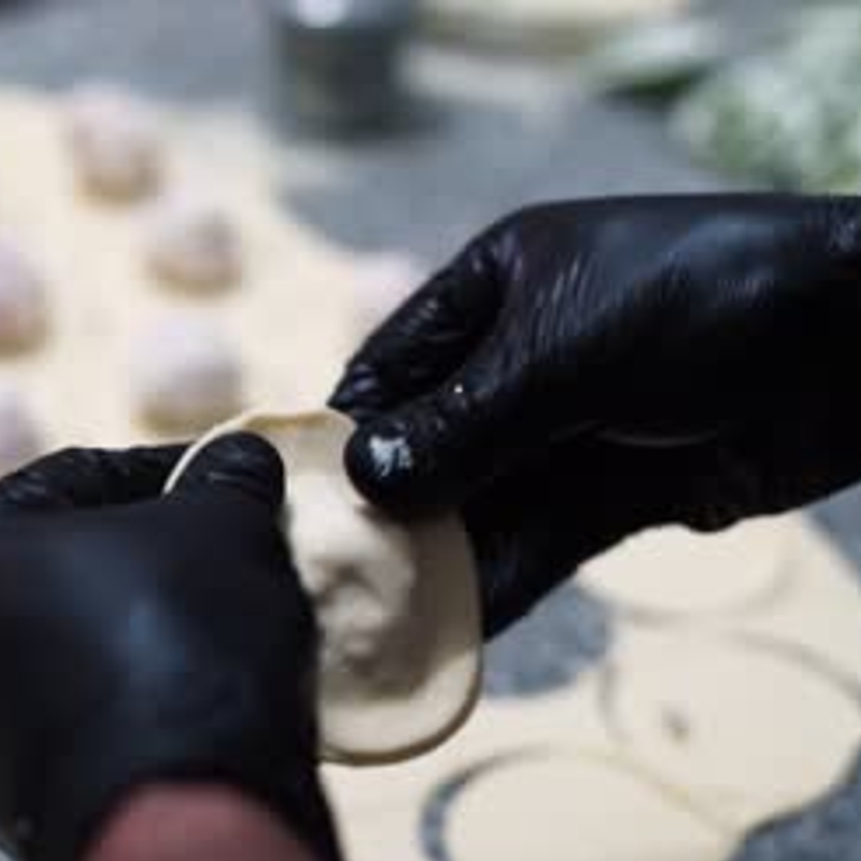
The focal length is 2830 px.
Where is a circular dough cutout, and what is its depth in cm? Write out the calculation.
Pixel: (421, 628)
Edge pixels: (295, 414), (439, 743)
Apparent span = sqrt((439 - 295)**2 + (743 - 414)**2) = 359 px
Real span ~ 8.8 cm
Distance from the camera = focal length * real span / apparent span = 2830 * 8.8 / 359 = 69.4 cm
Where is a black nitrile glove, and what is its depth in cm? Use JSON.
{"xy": [656, 372], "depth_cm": 70.2}
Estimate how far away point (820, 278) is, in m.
0.700
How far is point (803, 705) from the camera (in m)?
0.843
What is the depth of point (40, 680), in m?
0.602
